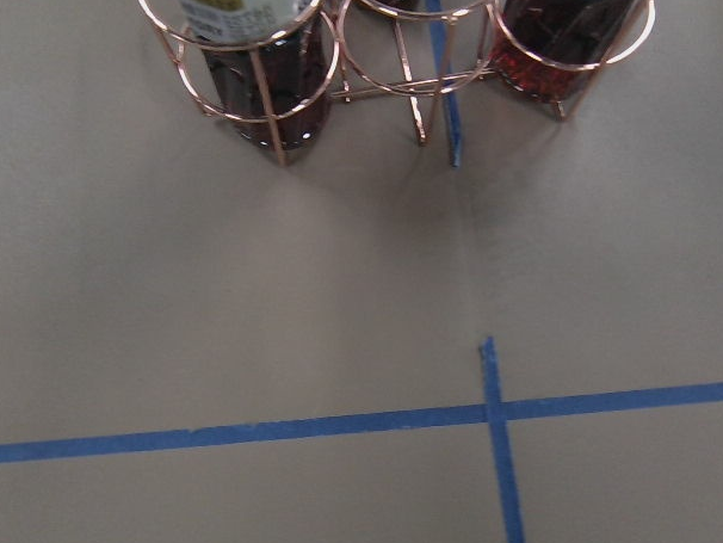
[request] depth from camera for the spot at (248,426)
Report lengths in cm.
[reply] Maybe 30.5 cm.
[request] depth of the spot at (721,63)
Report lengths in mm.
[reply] 362 mm or so.
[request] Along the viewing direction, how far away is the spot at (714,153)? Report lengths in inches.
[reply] Its depth is about 13.6 in.
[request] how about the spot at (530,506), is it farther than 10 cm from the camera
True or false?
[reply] True
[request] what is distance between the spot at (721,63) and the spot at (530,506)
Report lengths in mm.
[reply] It's about 305 mm.
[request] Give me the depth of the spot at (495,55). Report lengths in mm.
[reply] Approximately 336 mm.
